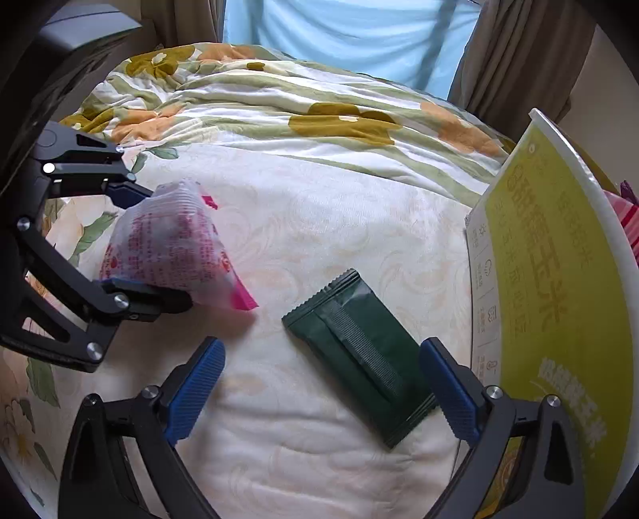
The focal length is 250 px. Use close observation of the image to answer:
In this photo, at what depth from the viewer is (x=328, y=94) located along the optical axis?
1.875ft

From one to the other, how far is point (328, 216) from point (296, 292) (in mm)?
60

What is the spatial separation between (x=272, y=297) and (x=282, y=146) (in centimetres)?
41.8

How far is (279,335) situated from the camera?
0.122 m

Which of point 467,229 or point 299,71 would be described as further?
point 299,71

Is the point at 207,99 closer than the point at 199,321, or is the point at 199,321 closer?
the point at 199,321

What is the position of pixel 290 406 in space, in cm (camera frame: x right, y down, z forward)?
(-1.4, 6.3, 10.4)

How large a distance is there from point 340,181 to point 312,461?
7.44 inches

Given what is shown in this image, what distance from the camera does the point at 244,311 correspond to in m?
0.127

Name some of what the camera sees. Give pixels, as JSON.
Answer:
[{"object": "dark green packet", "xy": [358, 350]}]

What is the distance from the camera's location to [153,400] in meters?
0.061

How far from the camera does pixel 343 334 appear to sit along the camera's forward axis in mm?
118

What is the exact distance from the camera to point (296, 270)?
14.3cm

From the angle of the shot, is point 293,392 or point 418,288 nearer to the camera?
point 293,392

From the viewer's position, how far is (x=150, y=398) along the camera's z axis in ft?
0.203

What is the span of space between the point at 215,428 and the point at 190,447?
2.0 centimetres

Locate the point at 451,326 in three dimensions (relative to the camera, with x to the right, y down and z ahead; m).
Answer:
(0.078, 0.032, 0.130)

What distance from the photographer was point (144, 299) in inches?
3.65
